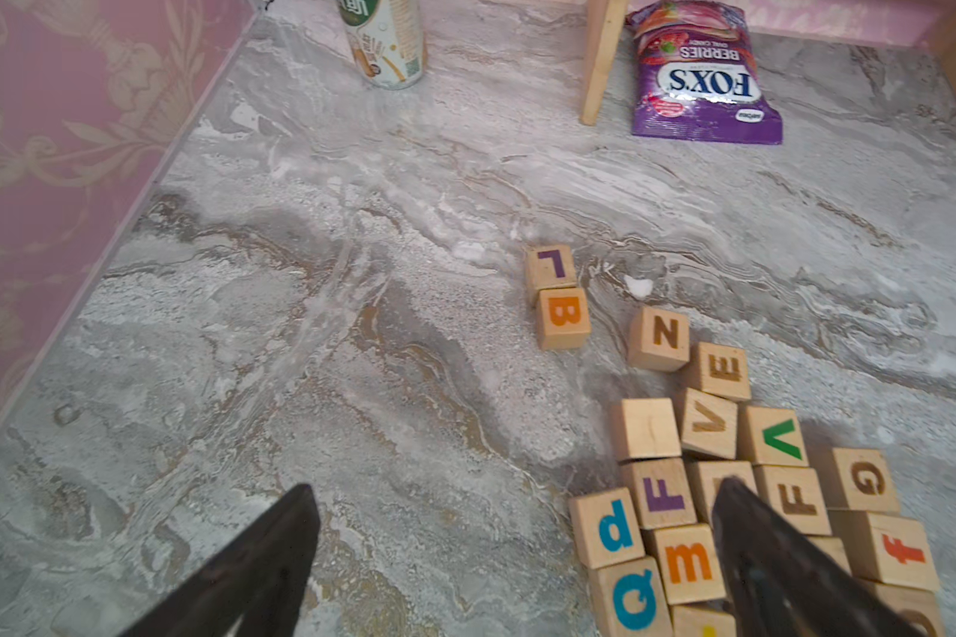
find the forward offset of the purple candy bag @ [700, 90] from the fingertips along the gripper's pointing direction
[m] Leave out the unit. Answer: 0.323
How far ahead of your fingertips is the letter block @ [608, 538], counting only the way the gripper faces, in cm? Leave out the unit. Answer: 6.1
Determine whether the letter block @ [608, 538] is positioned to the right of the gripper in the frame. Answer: Yes
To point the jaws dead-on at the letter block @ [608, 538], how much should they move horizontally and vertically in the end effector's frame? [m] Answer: 0.045 right and 0.114 down
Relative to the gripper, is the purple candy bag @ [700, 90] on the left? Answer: No
